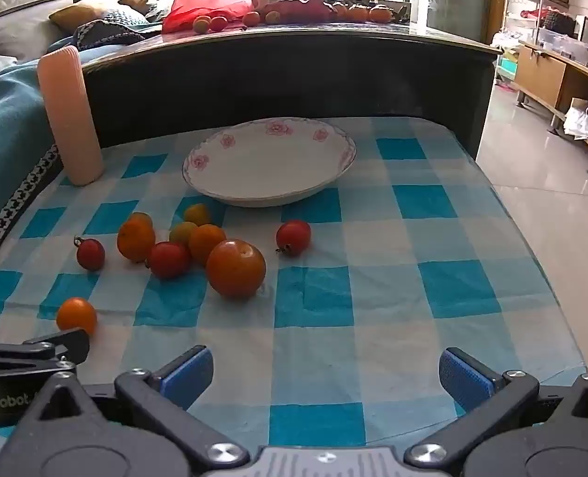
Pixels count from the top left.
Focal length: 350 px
Relative to the camera, point (321, 291) sits at a depth of 25.5 cm.
distance from point (154, 411) to point (321, 291) is roughly 19.5 cm
Between point (154, 411) and point (132, 23), the one that lies farther from the camera is point (132, 23).
Of point (344, 57) and point (345, 203), the lower depth value goes to point (345, 203).
The distance from the camera to point (436, 337) comes out to 21.4 cm.
